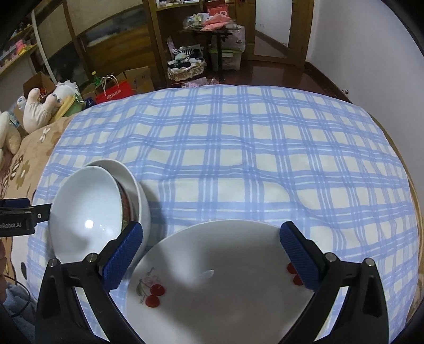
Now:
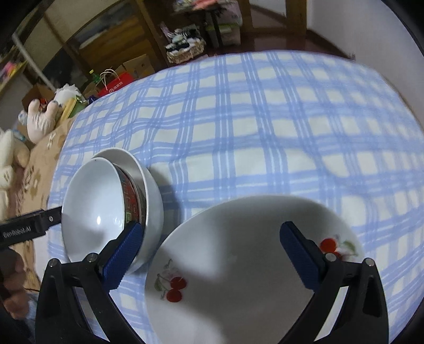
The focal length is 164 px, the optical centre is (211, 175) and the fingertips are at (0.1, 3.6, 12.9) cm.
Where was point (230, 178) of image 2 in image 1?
[212, 202]
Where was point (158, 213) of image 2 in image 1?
[146, 225]
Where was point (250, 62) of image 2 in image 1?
[244, 95]
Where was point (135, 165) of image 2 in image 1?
[130, 179]
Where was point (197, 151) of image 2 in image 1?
[185, 174]
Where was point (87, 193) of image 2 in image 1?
[79, 197]
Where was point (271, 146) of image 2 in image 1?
[251, 177]
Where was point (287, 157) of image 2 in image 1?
[265, 189]
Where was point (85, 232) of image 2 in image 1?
[72, 234]
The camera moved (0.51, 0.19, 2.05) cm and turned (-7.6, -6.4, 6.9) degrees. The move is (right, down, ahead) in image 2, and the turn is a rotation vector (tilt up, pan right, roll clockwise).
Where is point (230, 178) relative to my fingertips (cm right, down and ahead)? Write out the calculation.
Same point in image 1: (212, 202)
Lens distortion: small
Without the rotation = (212, 202) rotated by (7.6, 6.4, -6.9) degrees = (232, 179)
Disparity in x = 232 - 230 = 2 px, too small to triangulate
Estimated depth ~ 15.0 cm
Right of the camera = (x - centre x) * depth / focal length = (230 - 211) * 15.0 / 164 = 1.7 cm
Down from the camera = (y - centre y) * depth / focal length = (178 - 175) * 15.0 / 164 = 0.3 cm
From the fingertips = (right, down, depth) - fingertips = (1.7, 0.3, 15.0) - (0.1, 3.6, 12.9) = (1.6, -3.3, 2.1) cm
Between the fingers? no
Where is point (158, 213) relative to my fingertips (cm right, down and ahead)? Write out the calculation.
Same point in image 1: (146, 225)
Lens distortion: too large to triangulate
Estimated depth ~ 12.8 cm
Right of the camera ~ -4.3 cm
Down from the camera ~ 3.1 cm
From the fingertips = (right, down, depth) - fingertips = (-4.3, 3.1, 12.8) - (0.1, 3.6, 12.9) = (-4.4, -0.5, -0.1) cm
Between the fingers? maybe
